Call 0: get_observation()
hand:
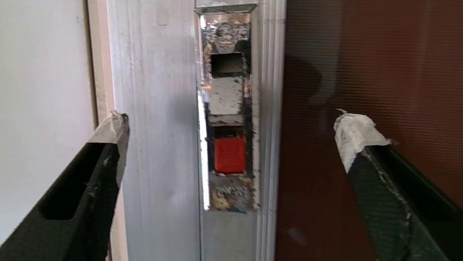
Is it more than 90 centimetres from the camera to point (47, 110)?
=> Nope.
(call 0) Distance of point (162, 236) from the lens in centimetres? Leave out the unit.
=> 15.8
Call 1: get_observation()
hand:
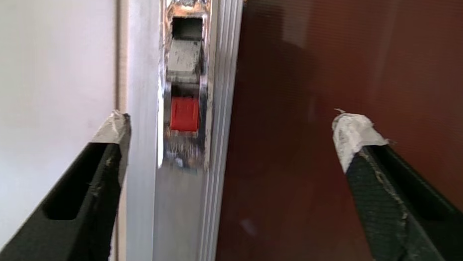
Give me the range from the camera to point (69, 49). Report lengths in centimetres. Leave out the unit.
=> 39.1
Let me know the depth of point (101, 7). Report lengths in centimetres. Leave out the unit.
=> 36.8
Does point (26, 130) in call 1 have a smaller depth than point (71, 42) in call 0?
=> Nope.
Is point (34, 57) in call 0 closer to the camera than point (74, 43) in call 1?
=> Yep.
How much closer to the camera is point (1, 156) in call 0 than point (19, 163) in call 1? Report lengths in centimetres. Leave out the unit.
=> 8.5
